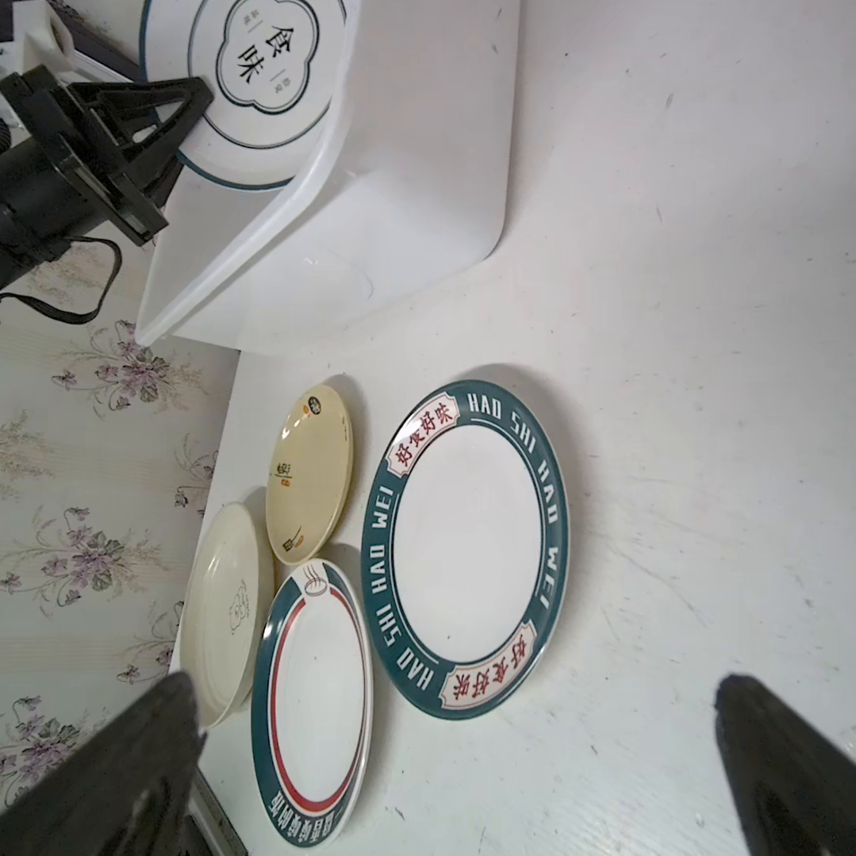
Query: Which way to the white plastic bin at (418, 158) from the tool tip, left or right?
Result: Left.
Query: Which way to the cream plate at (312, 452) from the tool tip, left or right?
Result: Left.
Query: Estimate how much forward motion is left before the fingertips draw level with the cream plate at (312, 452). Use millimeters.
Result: About 372 millimeters.
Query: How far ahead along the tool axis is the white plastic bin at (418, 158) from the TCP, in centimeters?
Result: About 26.0 centimeters.
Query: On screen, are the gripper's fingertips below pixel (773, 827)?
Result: No.
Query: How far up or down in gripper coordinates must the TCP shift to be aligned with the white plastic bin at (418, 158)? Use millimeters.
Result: 66 millimeters up.
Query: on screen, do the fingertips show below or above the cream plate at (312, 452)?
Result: Below.
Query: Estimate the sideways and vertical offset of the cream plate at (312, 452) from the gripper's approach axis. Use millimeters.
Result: 132 millimeters left / 183 millimeters down.
